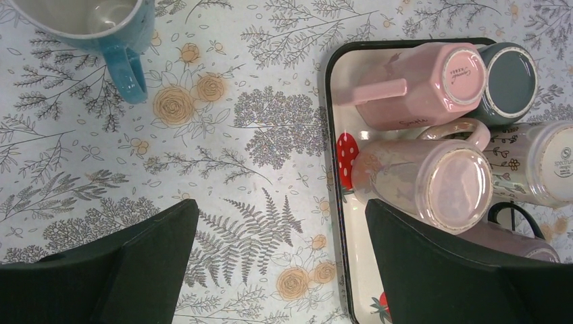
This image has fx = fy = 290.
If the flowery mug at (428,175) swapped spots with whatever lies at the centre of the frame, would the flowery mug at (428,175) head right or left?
left
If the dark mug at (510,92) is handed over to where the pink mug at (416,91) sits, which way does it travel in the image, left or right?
left
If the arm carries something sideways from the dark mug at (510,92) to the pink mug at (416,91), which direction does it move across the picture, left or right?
left
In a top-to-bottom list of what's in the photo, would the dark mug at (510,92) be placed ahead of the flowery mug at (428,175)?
yes
